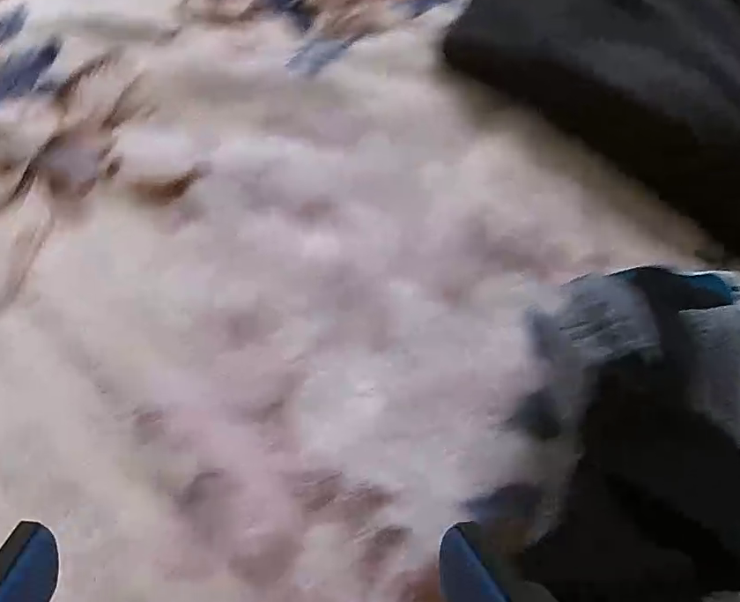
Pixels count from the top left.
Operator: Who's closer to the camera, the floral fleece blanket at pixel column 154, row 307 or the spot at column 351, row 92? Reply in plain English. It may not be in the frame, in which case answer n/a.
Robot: Of the floral fleece blanket at pixel column 154, row 307 and the spot at column 351, row 92, the shallower in depth is the floral fleece blanket at pixel column 154, row 307.
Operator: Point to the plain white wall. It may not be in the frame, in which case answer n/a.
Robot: n/a
